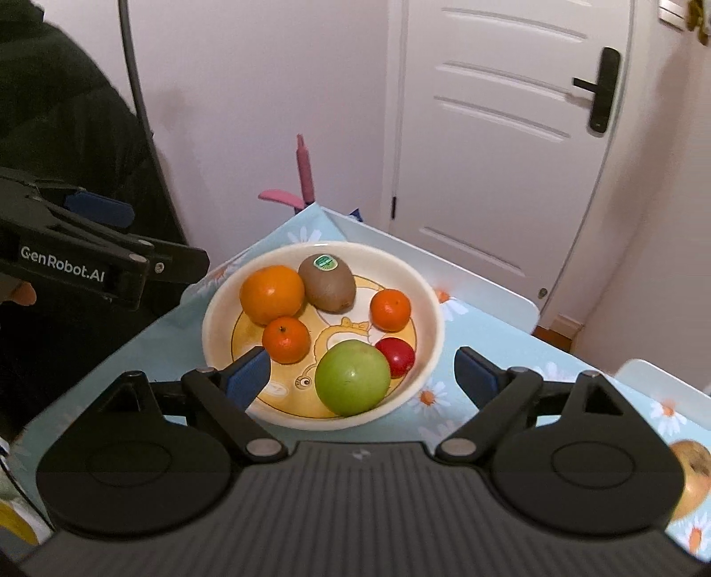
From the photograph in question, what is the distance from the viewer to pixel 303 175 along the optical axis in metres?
0.519

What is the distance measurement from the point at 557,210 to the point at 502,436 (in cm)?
116.3

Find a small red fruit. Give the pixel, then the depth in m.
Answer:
[397,356], 0.246 m

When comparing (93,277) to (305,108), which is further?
(305,108)

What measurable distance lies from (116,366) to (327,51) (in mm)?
963

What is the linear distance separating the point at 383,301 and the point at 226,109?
0.667 metres

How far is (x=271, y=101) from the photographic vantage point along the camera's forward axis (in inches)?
30.55

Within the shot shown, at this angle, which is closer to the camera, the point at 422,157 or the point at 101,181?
the point at 101,181

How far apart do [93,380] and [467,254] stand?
1.339 metres

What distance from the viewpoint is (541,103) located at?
0.834 meters

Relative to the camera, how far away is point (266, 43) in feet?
2.171

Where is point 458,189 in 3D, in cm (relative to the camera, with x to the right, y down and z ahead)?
(38.1, -32.1, 120.6)

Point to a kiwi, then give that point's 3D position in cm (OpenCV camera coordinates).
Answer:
(327, 289), at (-2.8, 1.4, 29.3)

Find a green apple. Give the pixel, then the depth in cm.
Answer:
(352, 377), 21.1 cm

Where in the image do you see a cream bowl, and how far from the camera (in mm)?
[433, 311], 276 mm

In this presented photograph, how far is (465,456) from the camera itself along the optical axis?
0.178ft

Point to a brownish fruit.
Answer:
[691,482]

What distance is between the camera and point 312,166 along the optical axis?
102.7cm

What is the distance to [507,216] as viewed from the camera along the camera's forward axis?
1.135 metres

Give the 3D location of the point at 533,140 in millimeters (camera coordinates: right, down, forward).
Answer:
(572, -434, 919)

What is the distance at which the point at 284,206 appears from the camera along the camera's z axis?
1004 mm

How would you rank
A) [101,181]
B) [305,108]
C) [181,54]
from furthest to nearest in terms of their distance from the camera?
[305,108] → [181,54] → [101,181]
